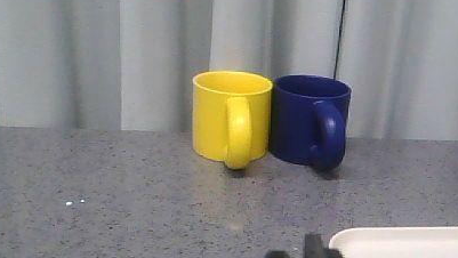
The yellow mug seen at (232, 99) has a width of 3 in.
